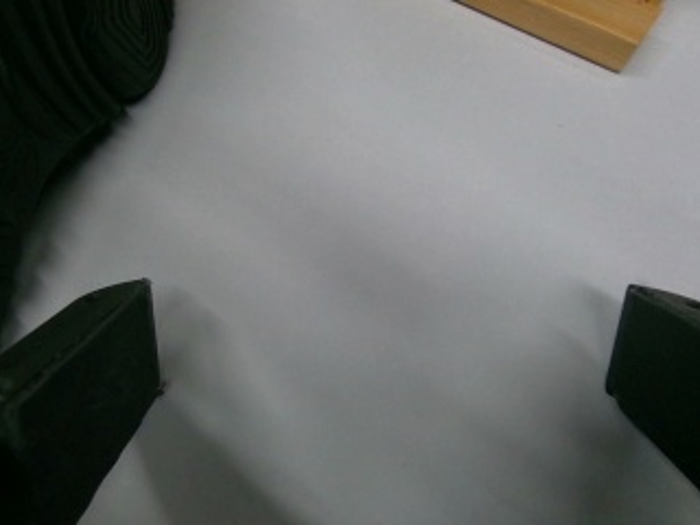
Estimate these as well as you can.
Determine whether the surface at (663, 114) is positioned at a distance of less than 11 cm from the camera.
no
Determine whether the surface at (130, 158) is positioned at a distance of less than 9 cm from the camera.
no
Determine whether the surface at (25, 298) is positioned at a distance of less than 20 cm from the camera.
yes
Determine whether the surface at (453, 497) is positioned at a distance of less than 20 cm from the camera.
yes
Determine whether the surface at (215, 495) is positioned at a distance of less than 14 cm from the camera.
yes
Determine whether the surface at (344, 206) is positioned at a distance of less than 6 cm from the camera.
no
